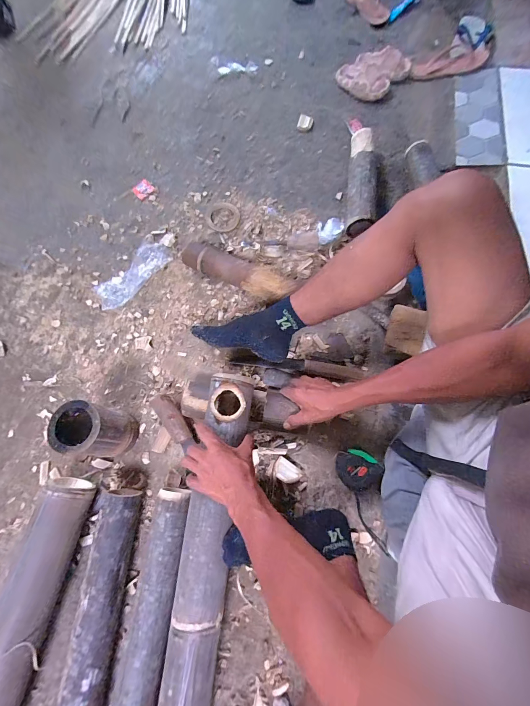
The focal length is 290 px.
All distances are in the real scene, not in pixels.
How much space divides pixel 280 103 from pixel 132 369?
951 mm

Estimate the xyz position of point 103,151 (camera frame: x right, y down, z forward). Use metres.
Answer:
(-0.486, -0.607, 0.867)

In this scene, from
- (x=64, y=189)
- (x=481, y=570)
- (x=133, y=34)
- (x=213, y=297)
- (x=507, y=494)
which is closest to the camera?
(x=507, y=494)

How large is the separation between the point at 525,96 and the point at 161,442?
145.1cm

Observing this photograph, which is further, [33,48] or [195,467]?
[33,48]

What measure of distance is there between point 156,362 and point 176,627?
491 mm

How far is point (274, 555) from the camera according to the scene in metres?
0.337

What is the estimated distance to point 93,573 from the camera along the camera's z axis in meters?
0.512

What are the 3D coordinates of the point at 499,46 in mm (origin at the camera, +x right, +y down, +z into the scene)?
(726, -947, 889)

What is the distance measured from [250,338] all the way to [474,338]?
39.5 centimetres

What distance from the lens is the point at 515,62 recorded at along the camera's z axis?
89.6 cm

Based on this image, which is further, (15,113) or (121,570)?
(15,113)

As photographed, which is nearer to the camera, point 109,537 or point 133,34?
point 109,537

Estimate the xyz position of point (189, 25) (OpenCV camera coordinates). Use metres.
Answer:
(-0.277, -1.201, 1.056)

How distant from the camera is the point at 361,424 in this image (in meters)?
0.640

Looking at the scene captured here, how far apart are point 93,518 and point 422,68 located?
4.984 feet

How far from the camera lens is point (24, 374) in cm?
67.8

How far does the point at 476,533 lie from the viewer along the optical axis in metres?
0.346

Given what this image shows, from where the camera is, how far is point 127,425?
1.946 ft

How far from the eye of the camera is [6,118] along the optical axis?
877mm

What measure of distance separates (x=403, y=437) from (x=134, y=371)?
60.7 centimetres

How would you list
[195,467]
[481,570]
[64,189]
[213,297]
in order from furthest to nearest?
[64,189] > [213,297] > [195,467] > [481,570]

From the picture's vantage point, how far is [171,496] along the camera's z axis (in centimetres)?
54.7
